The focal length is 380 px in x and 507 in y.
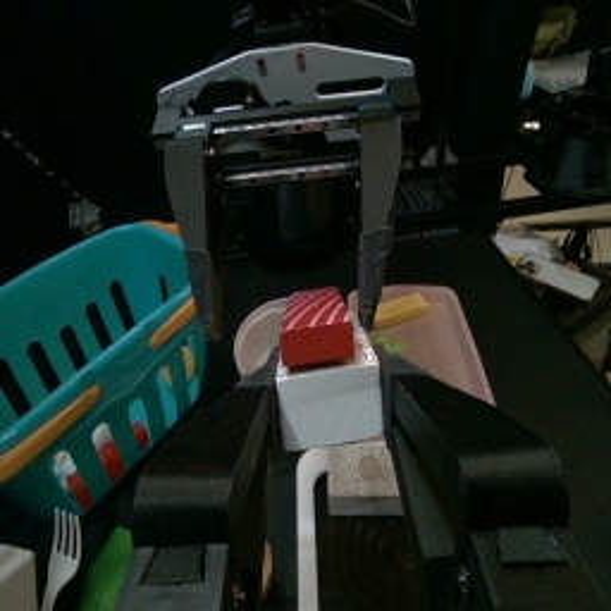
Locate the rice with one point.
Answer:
(328, 404)

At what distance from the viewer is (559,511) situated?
0.069m

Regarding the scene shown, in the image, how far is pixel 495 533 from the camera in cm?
7.0
